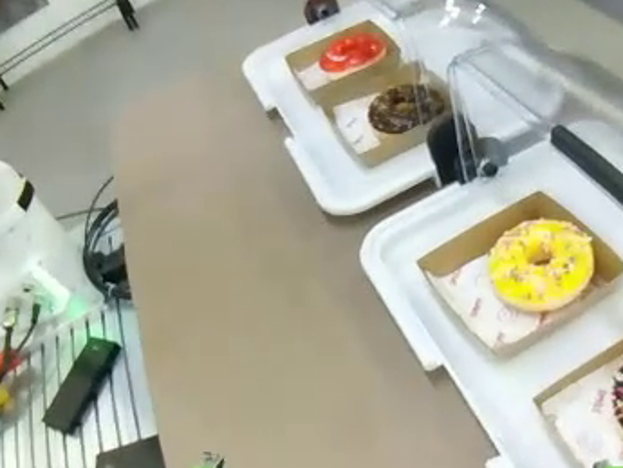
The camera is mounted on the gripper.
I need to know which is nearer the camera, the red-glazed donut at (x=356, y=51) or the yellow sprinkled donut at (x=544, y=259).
yellow sprinkled donut
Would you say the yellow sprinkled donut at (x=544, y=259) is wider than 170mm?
No
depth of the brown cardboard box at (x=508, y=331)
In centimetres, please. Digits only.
55.4
